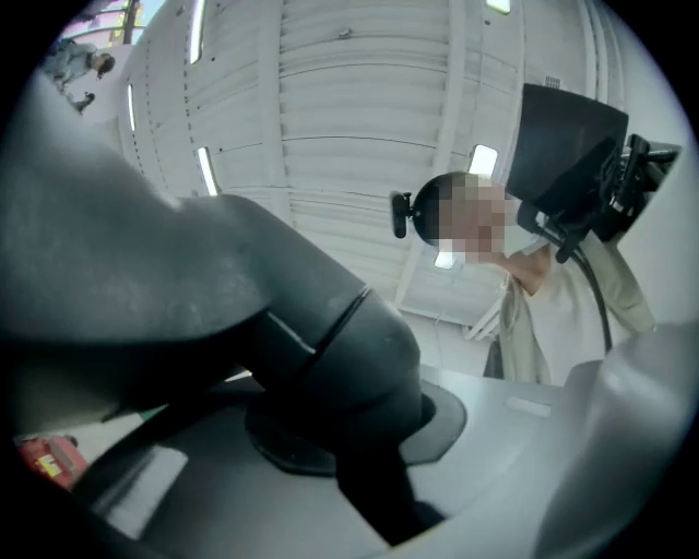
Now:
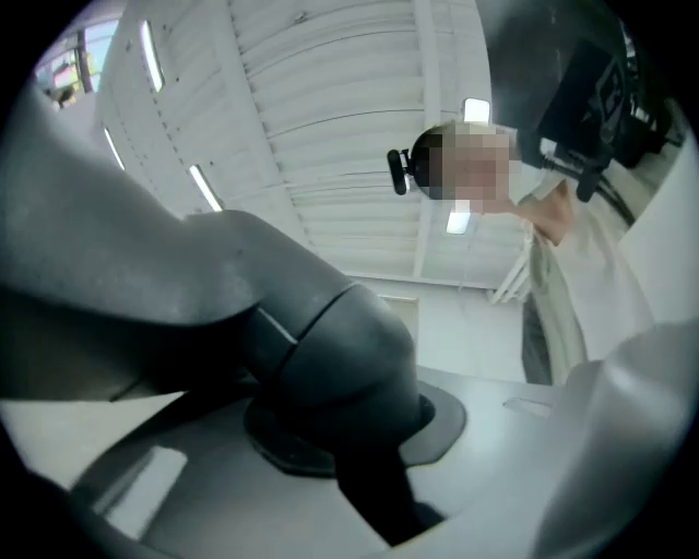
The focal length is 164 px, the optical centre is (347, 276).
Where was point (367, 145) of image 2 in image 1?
[374, 169]
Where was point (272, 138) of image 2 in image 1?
[287, 141]
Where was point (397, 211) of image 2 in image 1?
[389, 237]
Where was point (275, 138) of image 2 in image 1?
[290, 141]
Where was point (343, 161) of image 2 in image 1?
[349, 179]
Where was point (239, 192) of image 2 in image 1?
[240, 186]
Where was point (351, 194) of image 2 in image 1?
[349, 213]
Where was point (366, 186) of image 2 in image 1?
[365, 207]
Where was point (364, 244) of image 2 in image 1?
[352, 263]
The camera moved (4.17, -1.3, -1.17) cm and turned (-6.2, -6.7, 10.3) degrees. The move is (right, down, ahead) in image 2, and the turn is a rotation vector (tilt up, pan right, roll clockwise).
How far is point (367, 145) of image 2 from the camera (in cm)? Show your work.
In image 1: (374, 169)
Lens distortion: too large to triangulate
Depth ≈ 129.0 cm
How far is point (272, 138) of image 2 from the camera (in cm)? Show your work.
In image 1: (287, 141)
Lens distortion: too large to triangulate
Depth ≈ 136.5 cm
